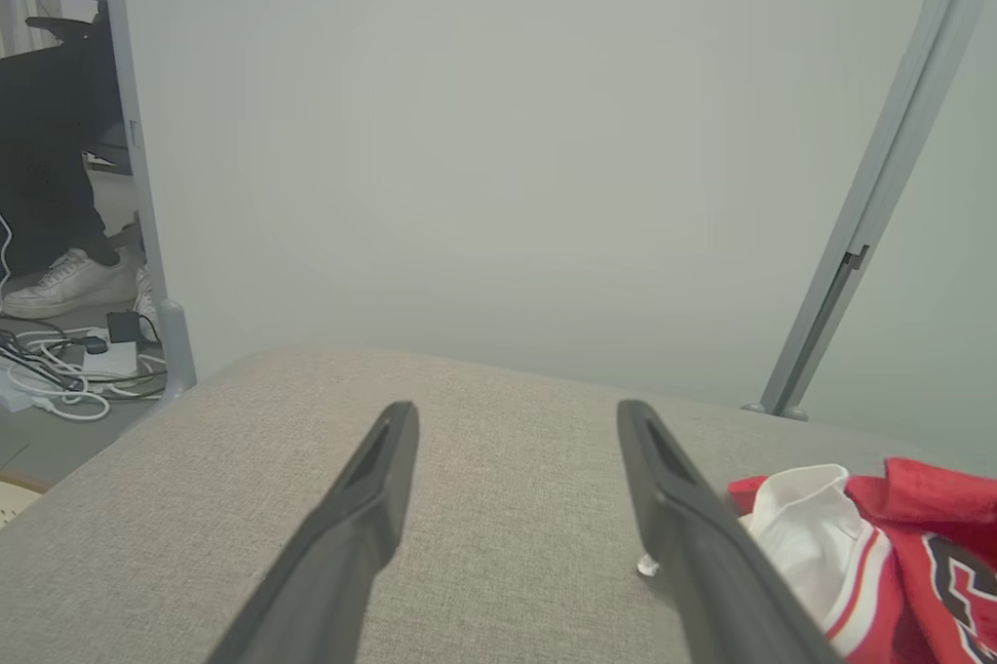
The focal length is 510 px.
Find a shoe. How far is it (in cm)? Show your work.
Position in the image: (82, 282)
Edge pixels: (61, 257), (73, 309)
Size in pixels = √((73 - 61)² + (309 - 257)²) = 53 px
Real size ≈ 13.5 cm
Depth = focal length · real size / size in pixels = 510 · 13.5 / 53 = 129.9 cm
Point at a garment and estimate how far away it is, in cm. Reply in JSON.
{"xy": [991, 633], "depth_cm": 21.7}
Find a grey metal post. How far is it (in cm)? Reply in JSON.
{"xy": [836, 293], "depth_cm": 71.8}
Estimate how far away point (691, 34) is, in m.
0.585
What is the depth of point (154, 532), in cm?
26.7
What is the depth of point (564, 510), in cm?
31.4
